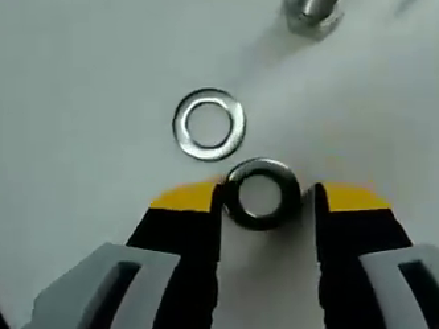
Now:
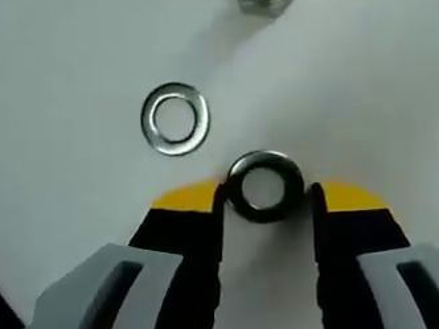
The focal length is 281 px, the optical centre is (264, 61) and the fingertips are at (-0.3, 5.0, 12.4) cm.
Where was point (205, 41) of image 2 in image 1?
[250, 53]
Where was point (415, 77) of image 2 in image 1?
[436, 111]
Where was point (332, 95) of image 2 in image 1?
[362, 119]
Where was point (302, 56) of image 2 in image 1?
[340, 79]
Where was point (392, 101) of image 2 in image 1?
[413, 130]
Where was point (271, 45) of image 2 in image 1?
[313, 65]
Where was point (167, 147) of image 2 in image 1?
[197, 151]
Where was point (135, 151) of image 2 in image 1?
[161, 151]
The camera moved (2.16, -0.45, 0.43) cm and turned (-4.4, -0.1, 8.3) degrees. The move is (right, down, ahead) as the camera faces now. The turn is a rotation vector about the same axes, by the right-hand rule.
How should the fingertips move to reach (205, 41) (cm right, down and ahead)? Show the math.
In image 1: (250, 53)
Lens distortion: small
With the camera's turn undone = (250, 53) rotated by (4.4, 0.1, -8.3) degrees = (248, 33)
Shift in x = 248 - 205 = 43 px
Pixels from centre = 248 - 264 = -16 px
Depth = (focal length * move right - pixels from centre * move ahead) / shift = (281 * 2.16 - (-16) * 0.43) / 43 = (606.96 - (-6.88)) / 43 = 613.84 / 43 = 14.3 cm
Right of the camera = (x - centre x) * depth / focal length = (205 - 264) * 14.3 / 281 = -3.0 cm
Down from the camera = (y - centre y) * depth / focal length = (41 - 61) * 14.3 / 281 = -1.0 cm
Offset = (right, down, depth) - fingertips = (-3.0, -1.0, 14.3) - (-0.3, 5.0, 12.4) = (-2.7, -6.0, 1.9) cm
Between the fingers? no
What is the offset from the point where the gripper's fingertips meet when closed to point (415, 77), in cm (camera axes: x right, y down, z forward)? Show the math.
In image 1: (436, 111)
Lens distortion: too large to triangulate
Estimated depth: about 13.6 cm
Right of the camera: about 8.1 cm
Down from the camera: about 0.9 cm
Offset = (right, down, depth) - fingertips = (8.1, 0.9, 13.6) - (-0.3, 5.0, 12.4) = (8.4, -4.1, 1.2) cm
Between the fingers? no
